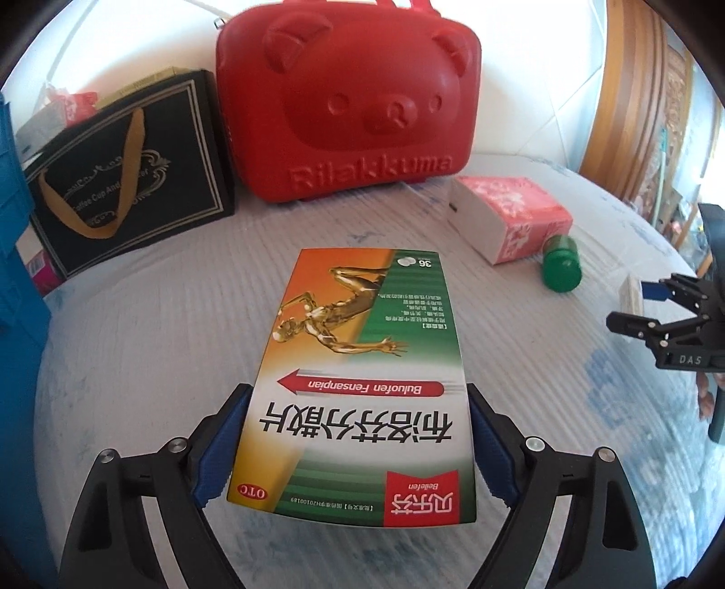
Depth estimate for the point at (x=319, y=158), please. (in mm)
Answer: 243 mm
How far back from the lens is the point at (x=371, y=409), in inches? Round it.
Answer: 4 in
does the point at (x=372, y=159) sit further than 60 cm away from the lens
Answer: no
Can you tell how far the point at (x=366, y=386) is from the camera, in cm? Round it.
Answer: 10 cm
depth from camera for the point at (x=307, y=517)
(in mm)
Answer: 69 mm
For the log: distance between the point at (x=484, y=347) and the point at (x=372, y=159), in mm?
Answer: 215 mm
